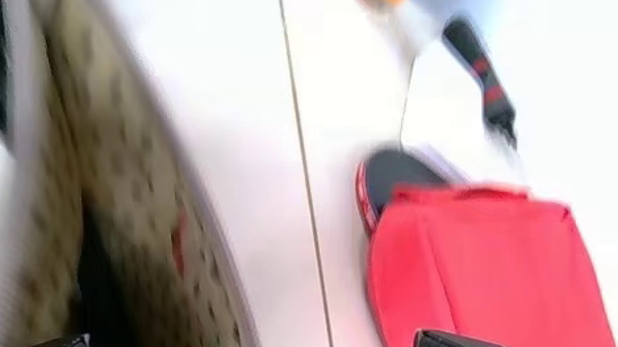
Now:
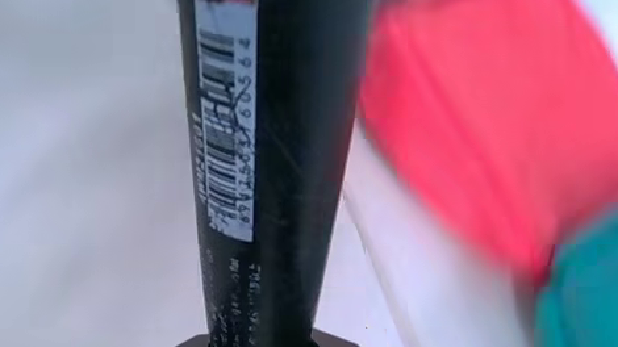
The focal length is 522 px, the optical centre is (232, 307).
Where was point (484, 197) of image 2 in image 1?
out of view
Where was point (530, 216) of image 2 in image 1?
out of view
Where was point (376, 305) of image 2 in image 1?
out of view
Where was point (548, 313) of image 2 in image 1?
out of view
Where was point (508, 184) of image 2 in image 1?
out of view
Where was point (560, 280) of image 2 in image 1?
out of view
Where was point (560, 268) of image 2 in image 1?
out of view
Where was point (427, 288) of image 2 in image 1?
out of view
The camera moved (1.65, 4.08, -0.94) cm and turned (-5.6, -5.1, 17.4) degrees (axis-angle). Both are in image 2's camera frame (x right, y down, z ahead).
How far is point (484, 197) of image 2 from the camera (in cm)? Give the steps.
Match in image 1: out of view, so can't triangulate
Depth by eye ≈ 31.3 cm
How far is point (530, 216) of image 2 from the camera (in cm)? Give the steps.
Match in image 1: out of view, so can't triangulate
Depth by eye ≈ 30.6 cm
